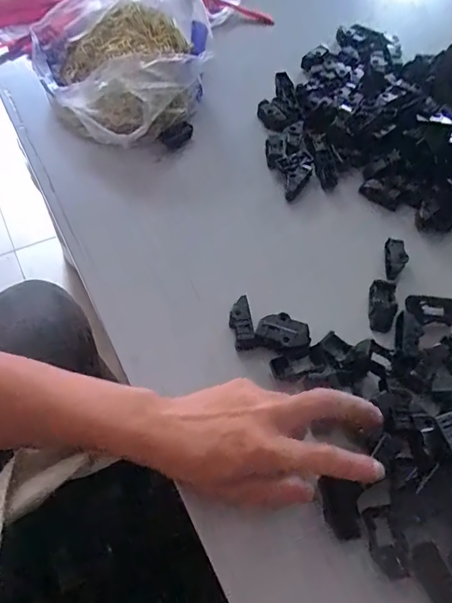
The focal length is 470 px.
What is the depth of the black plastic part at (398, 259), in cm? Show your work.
Edges: (393, 238), (394, 281)
Real span ≈ 4.4 cm
Apparent span = √((394 − 393)² + (281 − 238)²) = 43 px
Depth = focal length × real span ÷ apparent span = 470 × 4.4 ÷ 43 = 48.1 cm
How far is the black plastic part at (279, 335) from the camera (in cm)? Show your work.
Edges: (255, 333), (309, 333)
Real span ≈ 5.0 cm
Apparent span = 309 − 255 = 54 px
Depth = focal length × real span ÷ apparent span = 470 × 5.0 ÷ 54 = 43.5 cm
